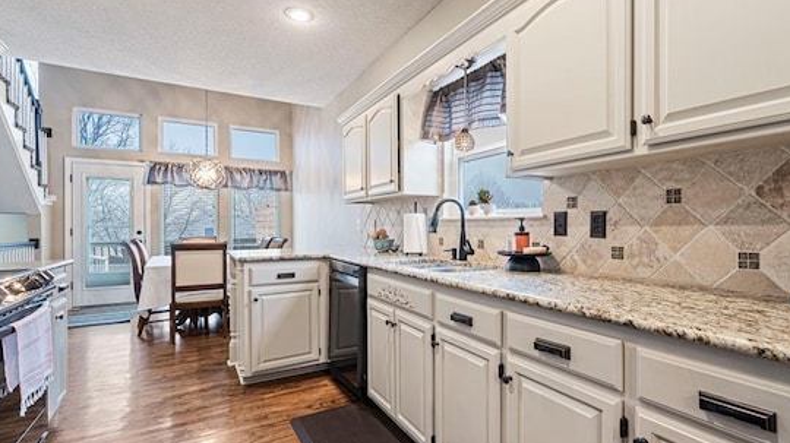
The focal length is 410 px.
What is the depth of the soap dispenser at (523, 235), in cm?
204.1
